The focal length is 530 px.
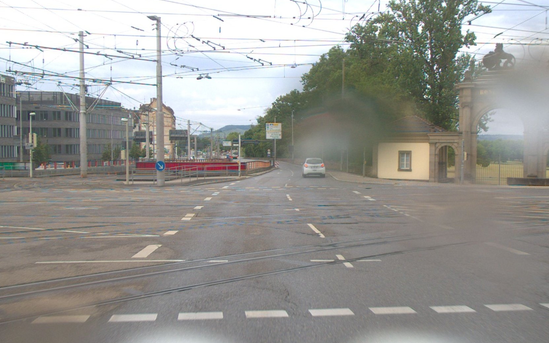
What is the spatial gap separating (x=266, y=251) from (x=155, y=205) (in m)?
10.5

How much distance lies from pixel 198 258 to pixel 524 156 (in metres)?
39.6

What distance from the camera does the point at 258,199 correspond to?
2158 cm

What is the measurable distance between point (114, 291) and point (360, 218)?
9755 mm

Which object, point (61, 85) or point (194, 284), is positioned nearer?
point (194, 284)

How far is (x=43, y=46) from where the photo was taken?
27.9 meters

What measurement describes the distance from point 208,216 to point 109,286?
8.79 m

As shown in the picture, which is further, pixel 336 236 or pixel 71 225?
pixel 71 225

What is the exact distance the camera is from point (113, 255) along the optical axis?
9.09m

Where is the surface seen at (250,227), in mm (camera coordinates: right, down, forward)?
(-562, 1279, 12766)

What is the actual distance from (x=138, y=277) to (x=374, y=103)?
167 ft

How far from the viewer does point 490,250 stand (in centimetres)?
979

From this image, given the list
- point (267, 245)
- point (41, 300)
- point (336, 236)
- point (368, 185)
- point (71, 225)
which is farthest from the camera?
point (368, 185)

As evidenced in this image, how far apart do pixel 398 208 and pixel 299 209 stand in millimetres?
3397

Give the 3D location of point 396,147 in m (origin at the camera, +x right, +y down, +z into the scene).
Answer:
(11.21, -2.12, 48.88)

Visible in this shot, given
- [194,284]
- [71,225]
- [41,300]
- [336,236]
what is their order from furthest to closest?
[71,225], [336,236], [194,284], [41,300]

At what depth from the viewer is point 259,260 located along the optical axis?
8601 mm

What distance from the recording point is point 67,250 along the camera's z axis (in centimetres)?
973

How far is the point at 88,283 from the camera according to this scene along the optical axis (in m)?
6.99

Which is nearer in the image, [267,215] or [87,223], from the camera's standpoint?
[87,223]

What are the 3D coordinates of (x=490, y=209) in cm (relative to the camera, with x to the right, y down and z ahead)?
(725, 123, 1773)

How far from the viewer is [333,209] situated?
18.0 m

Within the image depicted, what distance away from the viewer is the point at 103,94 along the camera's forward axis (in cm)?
4668
